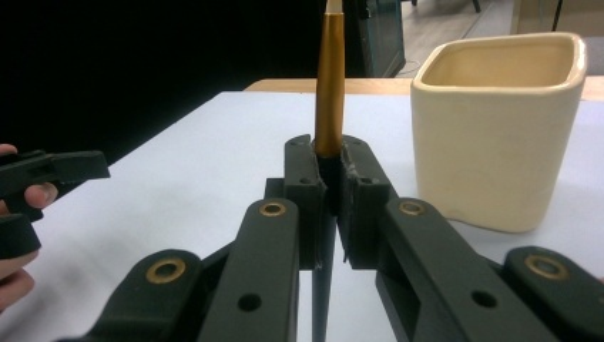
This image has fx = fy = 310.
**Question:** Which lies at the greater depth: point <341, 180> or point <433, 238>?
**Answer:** point <341, 180>

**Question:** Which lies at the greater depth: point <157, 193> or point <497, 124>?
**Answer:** point <157, 193>

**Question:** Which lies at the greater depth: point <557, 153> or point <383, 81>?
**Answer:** point <383, 81>

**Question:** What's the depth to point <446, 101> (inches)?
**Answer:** 6.9 in

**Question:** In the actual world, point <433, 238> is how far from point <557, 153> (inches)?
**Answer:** 6.1 in

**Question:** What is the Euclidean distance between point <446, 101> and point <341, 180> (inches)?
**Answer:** 4.4 in

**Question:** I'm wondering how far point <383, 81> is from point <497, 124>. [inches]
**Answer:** 14.6 in

